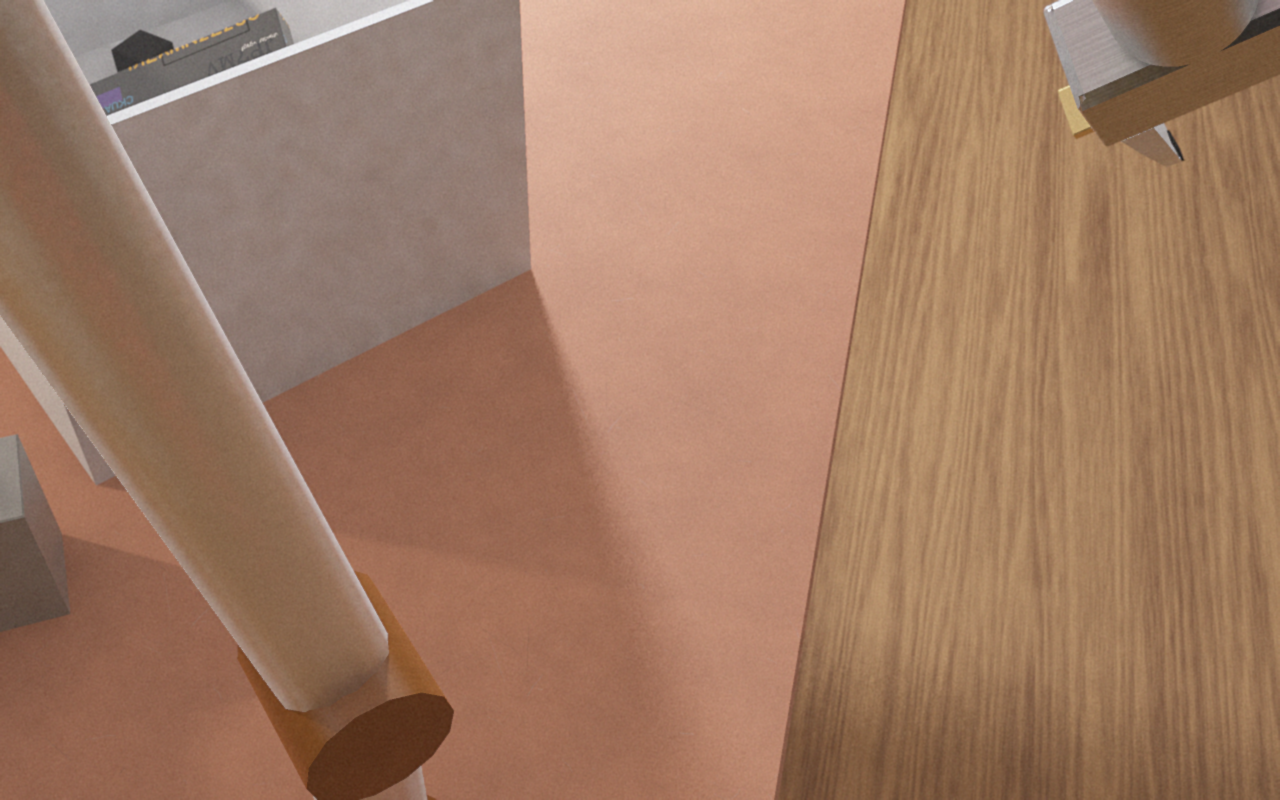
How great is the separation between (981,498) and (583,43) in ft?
2.87

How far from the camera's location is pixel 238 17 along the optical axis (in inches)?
44.32

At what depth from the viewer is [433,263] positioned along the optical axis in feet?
2.89

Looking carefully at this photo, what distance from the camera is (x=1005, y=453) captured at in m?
1.80

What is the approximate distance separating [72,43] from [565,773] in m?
0.70

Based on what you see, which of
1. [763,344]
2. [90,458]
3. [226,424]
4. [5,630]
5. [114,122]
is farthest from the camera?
[763,344]

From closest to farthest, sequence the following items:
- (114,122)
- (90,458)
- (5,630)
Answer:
(114,122) < (5,630) < (90,458)

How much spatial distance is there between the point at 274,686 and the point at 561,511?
1.108 feet

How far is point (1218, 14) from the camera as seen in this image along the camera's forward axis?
477mm

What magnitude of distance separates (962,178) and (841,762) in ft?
3.29

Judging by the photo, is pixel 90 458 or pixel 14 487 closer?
pixel 14 487

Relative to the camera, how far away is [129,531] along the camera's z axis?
31.25 inches

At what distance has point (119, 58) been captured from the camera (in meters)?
1.04

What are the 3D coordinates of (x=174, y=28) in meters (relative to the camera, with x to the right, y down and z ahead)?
(-0.358, -0.286, 1.114)

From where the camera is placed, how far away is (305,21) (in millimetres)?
1044

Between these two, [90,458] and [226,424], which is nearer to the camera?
[226,424]

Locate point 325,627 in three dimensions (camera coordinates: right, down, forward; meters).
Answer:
(-0.100, 0.072, 0.459)

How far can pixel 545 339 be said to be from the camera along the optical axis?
0.90 m

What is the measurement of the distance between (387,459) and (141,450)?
46.4 centimetres

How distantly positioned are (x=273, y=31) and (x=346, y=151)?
0.13 meters

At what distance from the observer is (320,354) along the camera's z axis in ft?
2.84

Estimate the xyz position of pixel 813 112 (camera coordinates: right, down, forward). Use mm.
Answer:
(128, -212, 1066)

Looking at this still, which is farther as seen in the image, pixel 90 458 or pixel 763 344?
pixel 763 344
